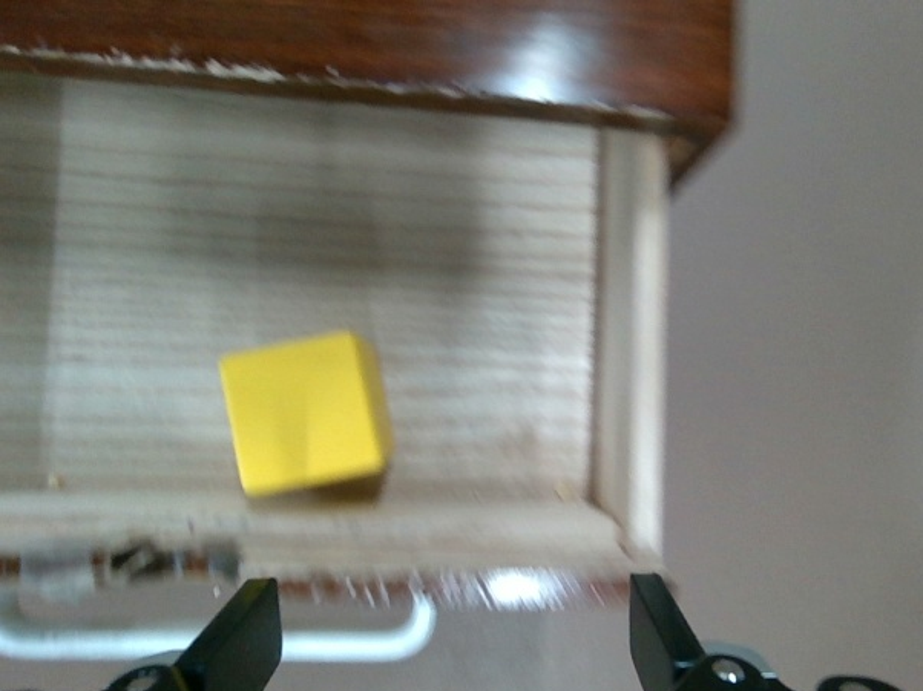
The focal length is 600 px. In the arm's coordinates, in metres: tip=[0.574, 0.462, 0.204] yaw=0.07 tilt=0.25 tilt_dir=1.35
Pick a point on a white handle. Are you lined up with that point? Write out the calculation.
White handle: pixel (354, 645)
Going straight down, the gripper lands at: (454, 566)
Error right in the image: about -0.038 m
Error up in the image: about -0.036 m
Image right, in the arm's axes = (cos(yaw), sin(yaw)) = (cos(0.07), sin(0.07)) = (0.998, 0.070)
Image up, in the arm's axes = (-sin(yaw), cos(yaw)) = (-0.070, 0.998)
Move = error right * image right + error up * image up = -0.038 * (0.998, 0.070) + (-0.036) * (-0.070, 0.998) = (-0.035, -0.039) m
Target = tip + move = (0.574, 0.462) + (-0.035, -0.039) = (0.539, 0.423) m
Distance to move = sqrt((-0.035)^2 + (-0.039)^2) = 0.052 m
Lined up (within 0.02 m)? 0.052 >= 0.02, so no
